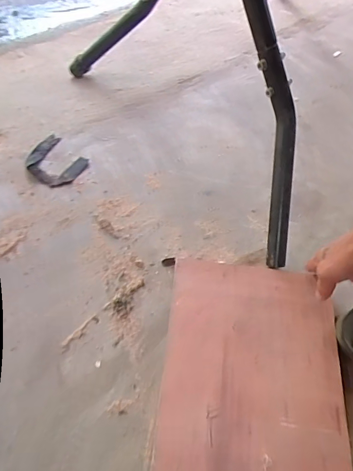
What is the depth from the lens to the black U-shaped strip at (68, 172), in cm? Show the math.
Edges: (34, 148), (75, 179)
Actual size parallel to the image plane ≈ 9.9 cm
Size in the image = √((75 − 34)² + (179 − 148)²) = 51 px
Focal length ≈ 370 px
Depth = focal length × actual size ÷ size in the image = 370 × 9.9 ÷ 51 = 71.8 cm
